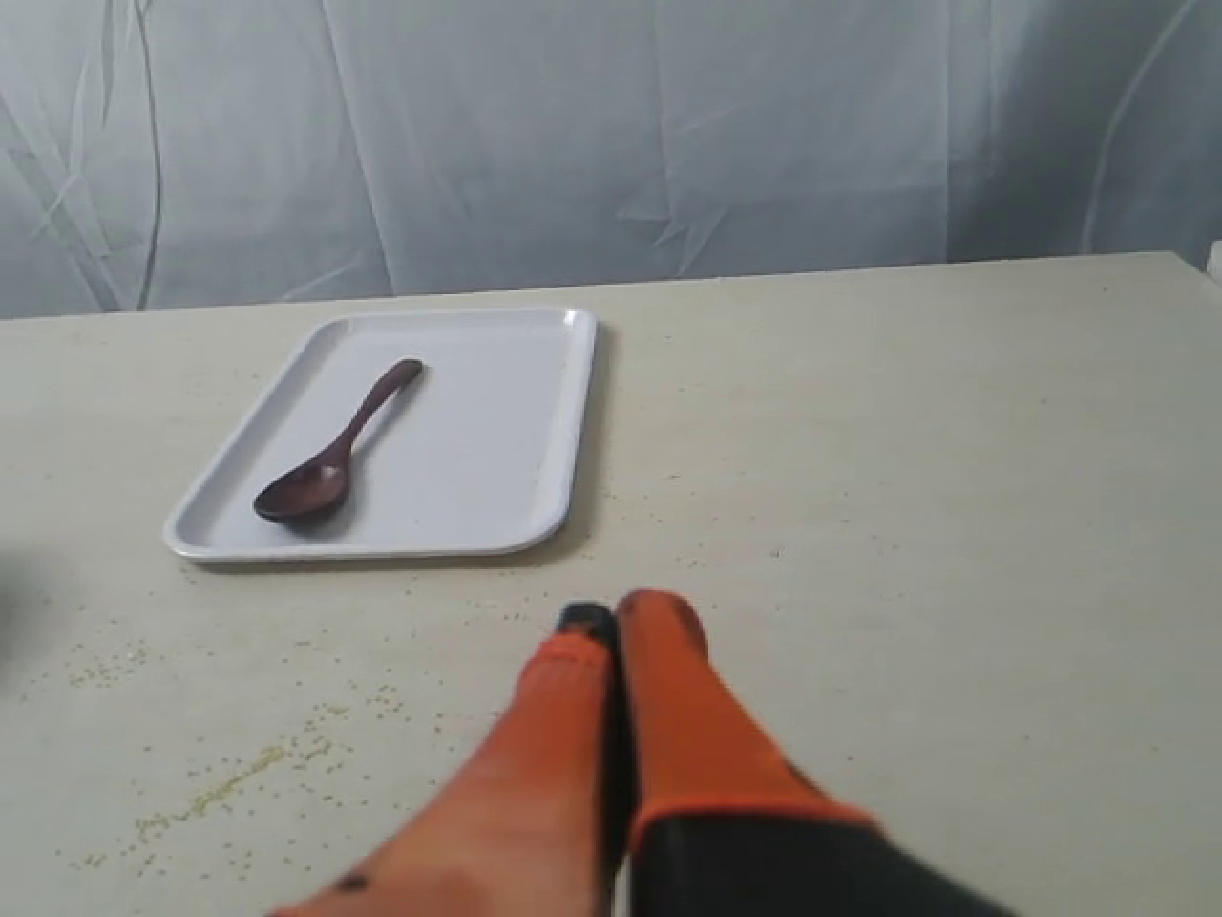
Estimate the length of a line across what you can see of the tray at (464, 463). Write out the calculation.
Real size: about 19.4 cm
Edge pixels: (229, 439), (580, 429)
Size in the image = sqrt((580 - 229)^2 + (439 - 429)^2) = 351 px
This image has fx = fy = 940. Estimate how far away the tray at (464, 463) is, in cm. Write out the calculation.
Distance = focal length * real size / size in the image = 940 * 19.4 / 351 = 52.0 cm
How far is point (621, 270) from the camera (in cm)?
80.7
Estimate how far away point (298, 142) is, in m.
0.760
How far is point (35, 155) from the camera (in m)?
0.776
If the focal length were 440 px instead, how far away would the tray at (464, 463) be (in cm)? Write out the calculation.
Distance = focal length * real size / size in the image = 440 * 19.4 / 351 = 24.3 cm
